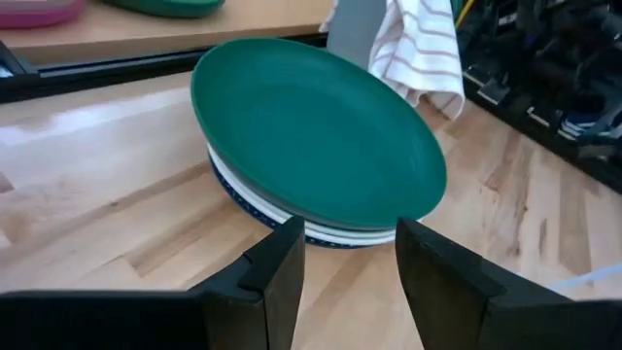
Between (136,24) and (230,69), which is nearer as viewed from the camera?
(230,69)

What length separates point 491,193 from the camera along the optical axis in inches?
17.26

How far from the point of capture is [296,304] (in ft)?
0.29

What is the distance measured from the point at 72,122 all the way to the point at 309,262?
0.796 ft

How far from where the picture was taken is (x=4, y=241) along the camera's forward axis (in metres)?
0.20

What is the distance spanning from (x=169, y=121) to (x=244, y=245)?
0.528 ft

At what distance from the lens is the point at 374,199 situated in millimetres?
302

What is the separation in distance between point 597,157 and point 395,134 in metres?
0.54

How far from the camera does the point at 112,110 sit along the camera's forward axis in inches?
11.94

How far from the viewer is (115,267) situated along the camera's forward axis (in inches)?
8.09

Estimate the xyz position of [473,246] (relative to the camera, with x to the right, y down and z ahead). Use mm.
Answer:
(177, 76, 346)

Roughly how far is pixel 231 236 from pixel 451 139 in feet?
1.35

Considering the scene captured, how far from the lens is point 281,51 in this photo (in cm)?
35.7

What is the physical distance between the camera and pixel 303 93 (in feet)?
1.21

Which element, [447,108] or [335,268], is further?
[447,108]

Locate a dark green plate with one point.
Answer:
(316, 131)

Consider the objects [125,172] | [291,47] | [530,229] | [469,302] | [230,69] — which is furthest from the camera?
[530,229]

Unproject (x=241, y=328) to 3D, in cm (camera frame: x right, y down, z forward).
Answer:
(-1.1, 2.2, 4.6)
